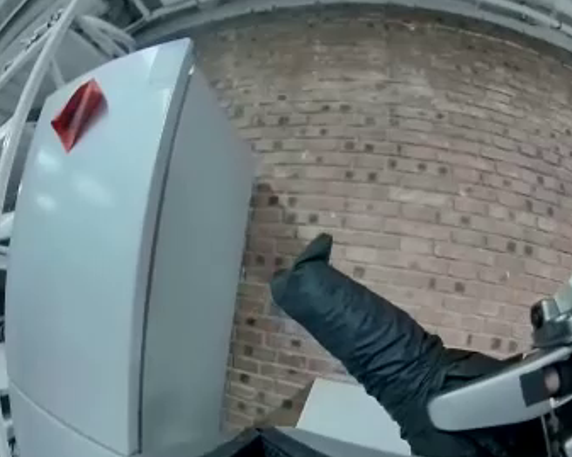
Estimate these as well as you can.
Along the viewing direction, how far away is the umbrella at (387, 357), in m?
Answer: 0.170 meters
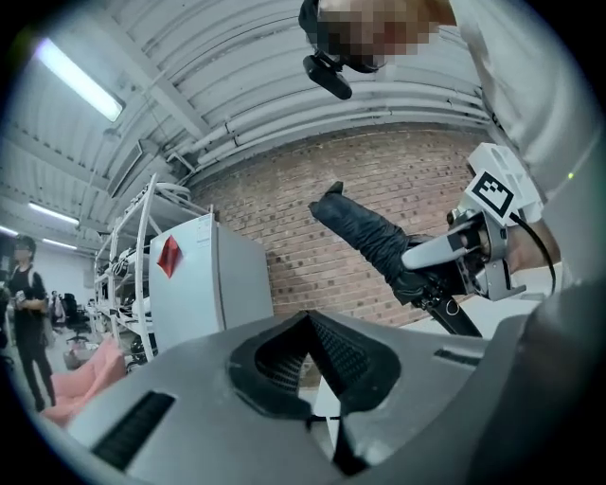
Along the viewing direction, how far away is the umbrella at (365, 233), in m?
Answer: 0.198 meters
